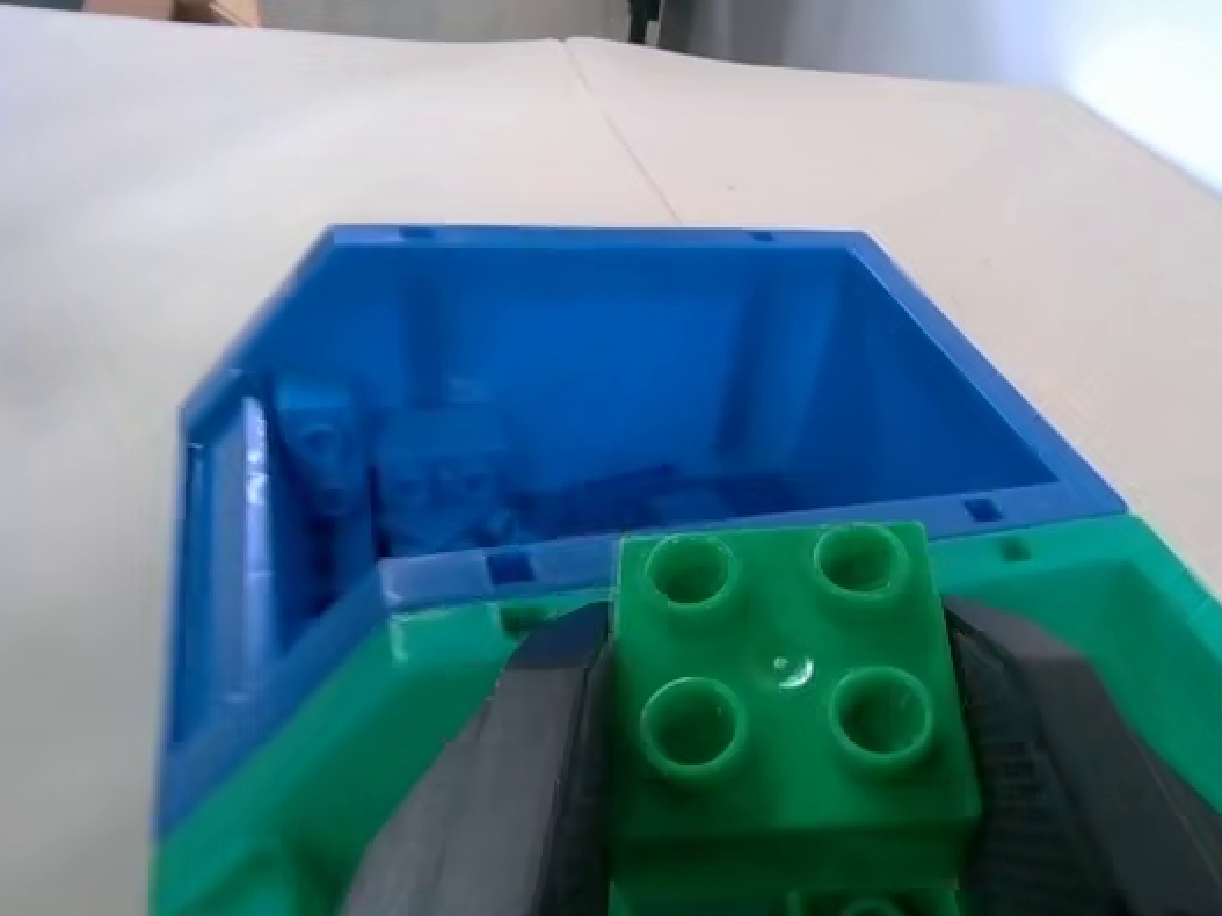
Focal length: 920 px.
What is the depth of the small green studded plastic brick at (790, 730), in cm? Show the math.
Real size ≈ 3.3 cm
Opposite edges: (781, 530), (798, 887)
Size in pixels = √((798 − 781)² + (887 − 530)²) = 357 px
Distance from the camera = focal length × real size ÷ size in pixels = 920 × 3.3 ÷ 357 = 8.5 cm
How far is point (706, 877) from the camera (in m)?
0.081
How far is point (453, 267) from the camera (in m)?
0.209
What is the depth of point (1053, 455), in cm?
19.3
